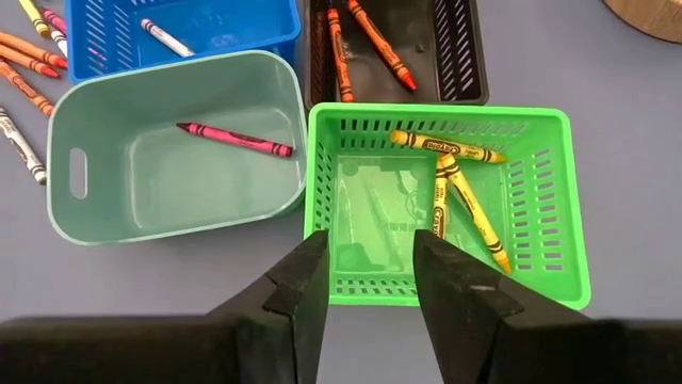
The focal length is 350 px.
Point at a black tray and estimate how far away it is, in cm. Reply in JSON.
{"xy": [468, 64], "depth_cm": 22.6}
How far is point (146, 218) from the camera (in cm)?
25.4
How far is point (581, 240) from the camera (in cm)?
18.8
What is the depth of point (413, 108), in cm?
20.4
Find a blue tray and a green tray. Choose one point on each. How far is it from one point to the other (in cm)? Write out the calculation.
Blue tray: pixel (245, 21), depth ~ 28.6 cm
Green tray: pixel (554, 213), depth ~ 20.5 cm
Difference across the image ~ 25.7 cm
Depth difference = 28.6 - 20.5 = 8.1 cm
Distance = sqrt(difference across the image**2 + depth difference**2) = sqrt(25.7**2 + 8.1**2) = 26.9 cm
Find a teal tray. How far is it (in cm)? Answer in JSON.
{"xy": [107, 182], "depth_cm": 24.1}
